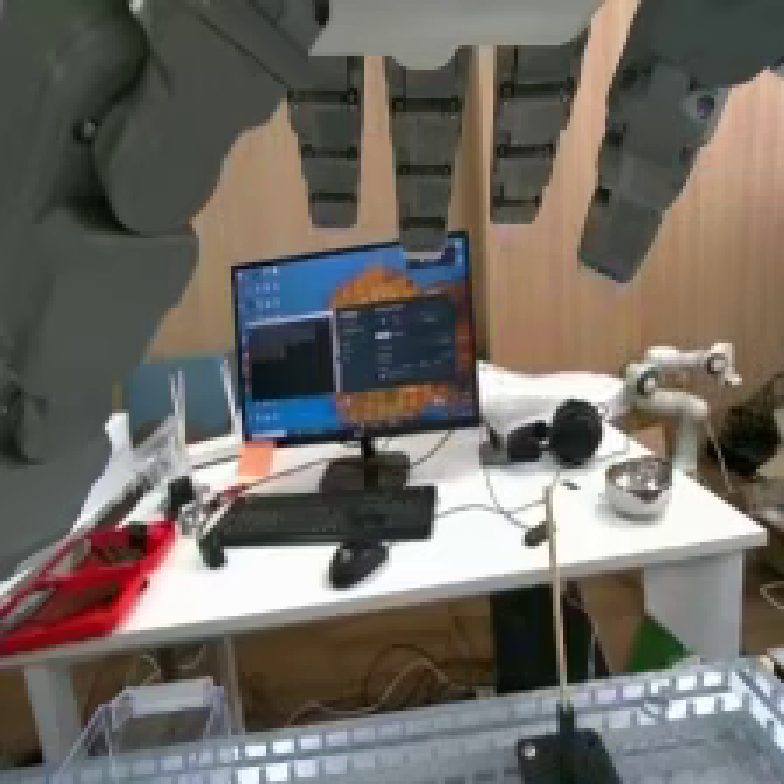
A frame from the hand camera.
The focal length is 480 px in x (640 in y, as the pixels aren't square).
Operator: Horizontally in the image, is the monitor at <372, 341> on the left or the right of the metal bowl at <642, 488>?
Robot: left
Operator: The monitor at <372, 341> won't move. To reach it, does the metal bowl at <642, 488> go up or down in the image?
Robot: up
